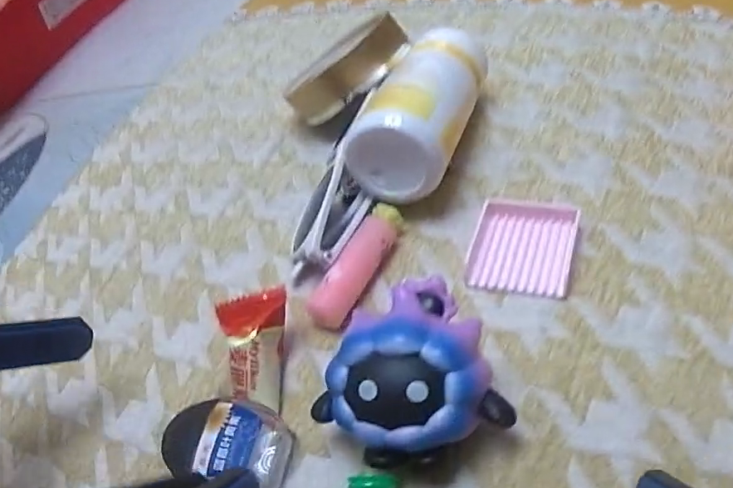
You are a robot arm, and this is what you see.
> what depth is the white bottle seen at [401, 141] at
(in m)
0.243 meters.
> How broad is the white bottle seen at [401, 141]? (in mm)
42 millimeters.
